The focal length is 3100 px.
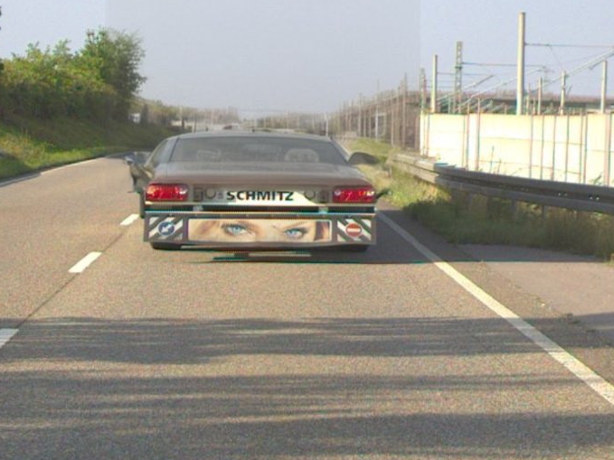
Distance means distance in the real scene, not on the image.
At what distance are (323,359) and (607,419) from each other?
345 centimetres

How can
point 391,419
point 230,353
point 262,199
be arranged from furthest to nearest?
point 262,199 > point 230,353 > point 391,419

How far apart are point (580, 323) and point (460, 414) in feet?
20.9

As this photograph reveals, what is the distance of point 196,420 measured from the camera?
14.7 meters

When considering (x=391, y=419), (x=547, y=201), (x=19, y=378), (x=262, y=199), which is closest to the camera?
(x=391, y=419)

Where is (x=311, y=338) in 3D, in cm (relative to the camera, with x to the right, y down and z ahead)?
(3, 68, 1967)

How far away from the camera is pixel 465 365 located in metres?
17.9

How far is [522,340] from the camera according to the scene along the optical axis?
1976 cm

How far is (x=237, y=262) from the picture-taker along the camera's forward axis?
28.6 meters

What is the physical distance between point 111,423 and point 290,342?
4.84 m

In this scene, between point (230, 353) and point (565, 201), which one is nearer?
point (230, 353)

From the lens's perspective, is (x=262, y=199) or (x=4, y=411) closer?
(x=4, y=411)

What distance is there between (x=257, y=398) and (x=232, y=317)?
5.81 meters

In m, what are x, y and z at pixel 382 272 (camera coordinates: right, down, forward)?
(0.66, 0.37, 27.47)

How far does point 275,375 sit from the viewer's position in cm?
1703

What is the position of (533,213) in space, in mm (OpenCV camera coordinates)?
(2708, -190, 36970)

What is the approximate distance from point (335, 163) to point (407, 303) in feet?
29.1

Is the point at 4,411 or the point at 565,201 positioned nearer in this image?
the point at 4,411

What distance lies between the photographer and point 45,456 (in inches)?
520

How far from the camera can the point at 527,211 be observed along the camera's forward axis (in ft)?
122

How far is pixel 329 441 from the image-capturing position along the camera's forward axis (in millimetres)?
13845

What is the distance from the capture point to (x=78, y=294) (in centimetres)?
2407

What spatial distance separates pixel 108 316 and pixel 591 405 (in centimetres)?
665
